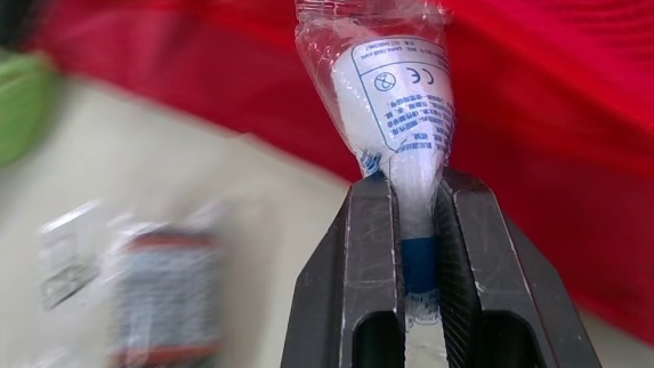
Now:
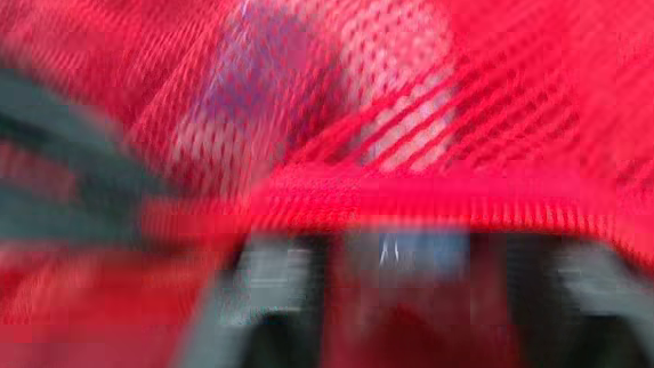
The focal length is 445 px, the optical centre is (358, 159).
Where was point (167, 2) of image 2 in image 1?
out of view
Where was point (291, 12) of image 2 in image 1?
out of view
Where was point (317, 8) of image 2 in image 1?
out of view
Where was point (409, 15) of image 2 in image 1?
out of view
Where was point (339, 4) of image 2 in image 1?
out of view
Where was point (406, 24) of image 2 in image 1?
out of view
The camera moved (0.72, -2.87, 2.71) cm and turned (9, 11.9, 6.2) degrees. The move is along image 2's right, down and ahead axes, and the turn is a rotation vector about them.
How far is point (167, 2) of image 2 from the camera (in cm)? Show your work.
Same point in image 1: out of view, so can't triangulate
Depth by eye ≈ 12.9 cm
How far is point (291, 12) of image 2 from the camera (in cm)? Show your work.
Same point in image 1: out of view, so can't triangulate
Depth by eye ≈ 10.9 cm
